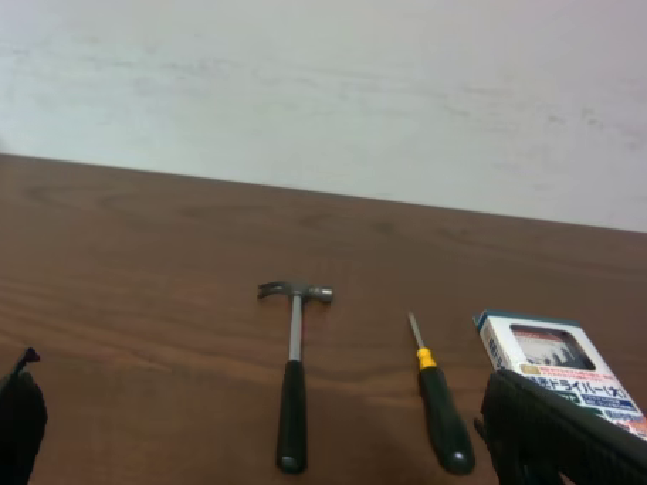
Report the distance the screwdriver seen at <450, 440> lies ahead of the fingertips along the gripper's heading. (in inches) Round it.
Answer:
Approx. 5in
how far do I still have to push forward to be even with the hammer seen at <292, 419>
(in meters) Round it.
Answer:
Approx. 0.14m
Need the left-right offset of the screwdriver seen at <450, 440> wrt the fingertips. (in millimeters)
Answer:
Right 116mm
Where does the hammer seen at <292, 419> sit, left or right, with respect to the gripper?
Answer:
Right
